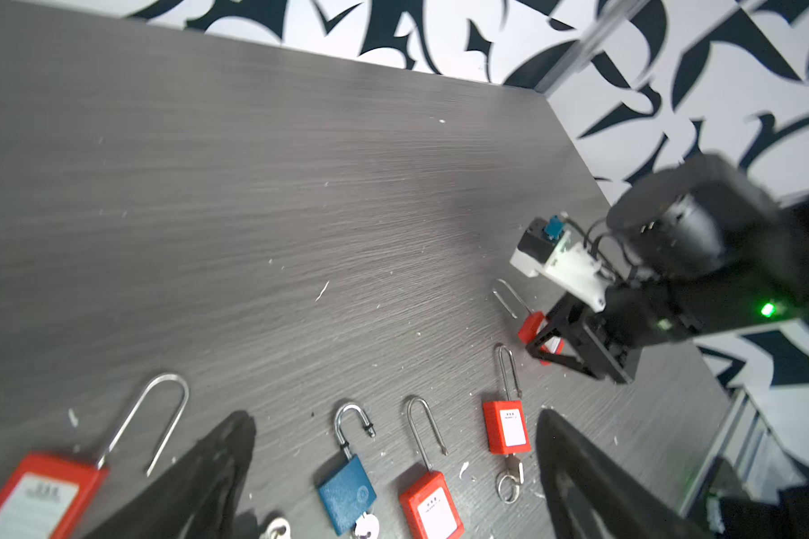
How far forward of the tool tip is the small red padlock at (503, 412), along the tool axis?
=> 0.152 metres
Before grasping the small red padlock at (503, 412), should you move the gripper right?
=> Yes
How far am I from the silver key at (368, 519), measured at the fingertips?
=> 0.208 metres
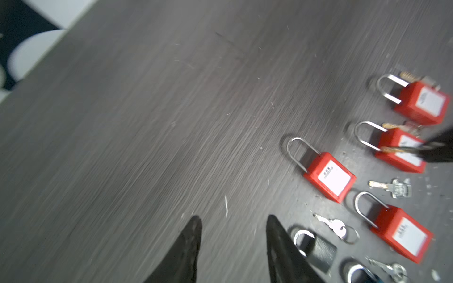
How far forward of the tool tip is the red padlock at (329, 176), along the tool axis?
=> 0.088 metres
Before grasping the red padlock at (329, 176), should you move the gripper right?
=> Yes
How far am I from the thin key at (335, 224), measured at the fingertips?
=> 0.179 metres
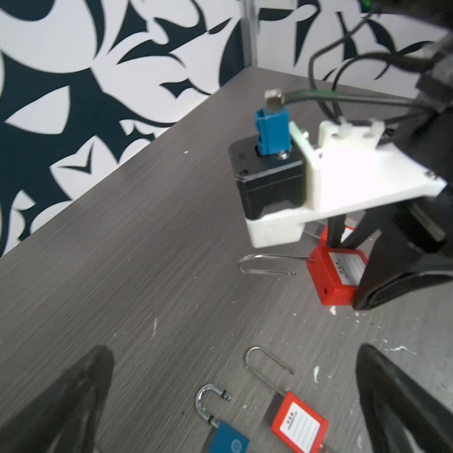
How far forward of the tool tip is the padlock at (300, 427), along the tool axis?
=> 0.074 metres
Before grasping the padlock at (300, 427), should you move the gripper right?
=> Yes
